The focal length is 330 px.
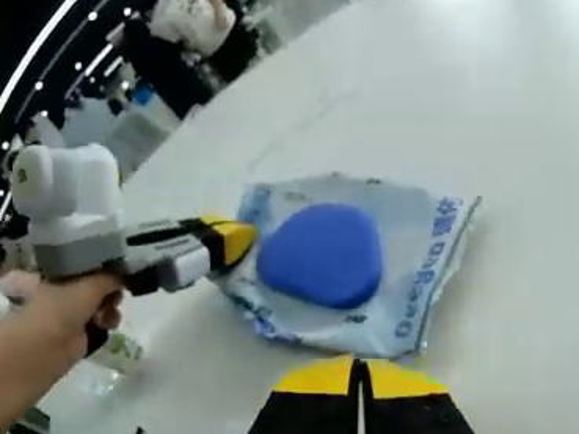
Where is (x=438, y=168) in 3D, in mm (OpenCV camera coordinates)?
(107, -36, 222)

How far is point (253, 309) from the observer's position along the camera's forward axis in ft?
0.79

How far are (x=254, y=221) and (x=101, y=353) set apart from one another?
204 mm

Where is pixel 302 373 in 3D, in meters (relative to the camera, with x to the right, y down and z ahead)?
(0.002, 0.050, 0.099)

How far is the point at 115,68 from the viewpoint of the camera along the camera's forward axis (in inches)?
178.45

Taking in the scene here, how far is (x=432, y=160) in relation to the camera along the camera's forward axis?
23.1cm

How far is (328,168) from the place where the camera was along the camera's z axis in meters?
0.31

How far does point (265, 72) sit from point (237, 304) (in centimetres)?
66.8

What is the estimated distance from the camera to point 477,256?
0.16 metres

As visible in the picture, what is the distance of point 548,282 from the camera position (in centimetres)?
12.5

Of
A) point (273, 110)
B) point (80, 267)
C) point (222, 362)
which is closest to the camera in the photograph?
point (80, 267)

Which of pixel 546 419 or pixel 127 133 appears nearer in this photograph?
pixel 546 419

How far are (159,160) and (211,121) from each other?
218mm

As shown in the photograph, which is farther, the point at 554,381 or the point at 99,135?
the point at 99,135

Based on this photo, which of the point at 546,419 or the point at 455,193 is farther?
the point at 455,193

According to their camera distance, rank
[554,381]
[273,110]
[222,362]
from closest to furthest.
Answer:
[554,381] < [222,362] < [273,110]

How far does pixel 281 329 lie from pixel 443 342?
0.10m

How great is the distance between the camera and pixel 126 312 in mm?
413

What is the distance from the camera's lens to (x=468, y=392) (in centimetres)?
12.2

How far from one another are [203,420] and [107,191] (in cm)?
17.3

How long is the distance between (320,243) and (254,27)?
2.93m

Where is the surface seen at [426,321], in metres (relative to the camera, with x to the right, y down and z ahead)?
(0.066, 0.053, 0.149)

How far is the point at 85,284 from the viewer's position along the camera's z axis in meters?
0.17
